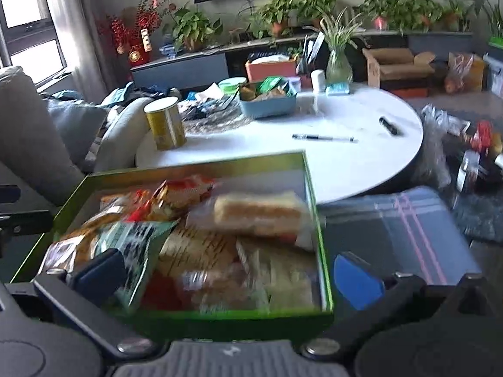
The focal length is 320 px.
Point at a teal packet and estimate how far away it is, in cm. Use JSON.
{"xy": [131, 248], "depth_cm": 22.7}
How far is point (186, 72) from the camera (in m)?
2.159
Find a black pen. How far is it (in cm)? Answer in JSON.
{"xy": [321, 138], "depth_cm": 71.4}
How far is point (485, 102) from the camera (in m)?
1.654
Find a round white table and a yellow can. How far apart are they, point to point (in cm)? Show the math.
Round white table: pixel (356, 157), depth ≈ 62.3 cm
Yellow can: pixel (166, 122), depth ≈ 78.3 cm
Offset across the image ≈ 42.8 cm
Depth offset = 78.3 − 62.3 = 16.0 cm
Distance = √(offset across the image² + depth offset²) = √(42.8² + 16.0²) = 45.7 cm
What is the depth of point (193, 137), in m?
0.856
